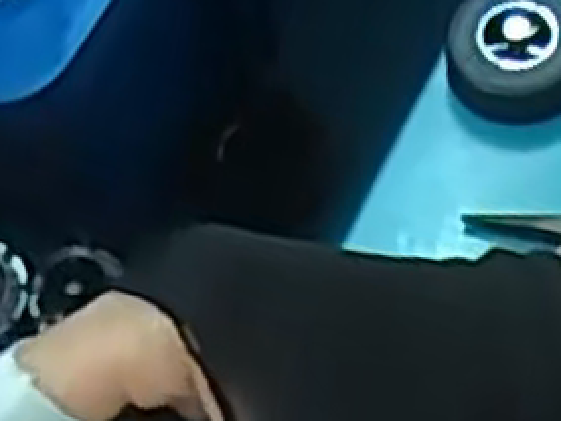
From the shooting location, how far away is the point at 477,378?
280 mm

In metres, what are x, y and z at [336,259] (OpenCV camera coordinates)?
(0.011, 0.010, 0.306)

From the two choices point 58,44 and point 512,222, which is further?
point 512,222

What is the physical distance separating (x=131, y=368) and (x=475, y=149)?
150 mm

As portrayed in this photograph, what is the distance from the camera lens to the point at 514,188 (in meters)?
0.389

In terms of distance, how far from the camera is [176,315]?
279 mm

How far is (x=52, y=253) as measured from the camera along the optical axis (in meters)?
0.381

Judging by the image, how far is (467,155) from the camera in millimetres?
399

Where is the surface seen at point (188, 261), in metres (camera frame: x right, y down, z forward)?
(-0.018, 0.010, 0.292)

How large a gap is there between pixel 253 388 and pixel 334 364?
0.052 ft

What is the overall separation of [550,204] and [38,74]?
5.92 inches

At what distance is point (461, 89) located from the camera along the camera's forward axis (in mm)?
401

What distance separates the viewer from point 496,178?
0.392 metres

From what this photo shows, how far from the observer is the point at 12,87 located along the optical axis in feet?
0.949

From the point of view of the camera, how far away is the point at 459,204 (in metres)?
0.386

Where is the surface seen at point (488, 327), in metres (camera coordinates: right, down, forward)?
(0.040, 0.023, 0.291)

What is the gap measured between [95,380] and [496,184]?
0.477 ft

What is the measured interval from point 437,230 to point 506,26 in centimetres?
5.8
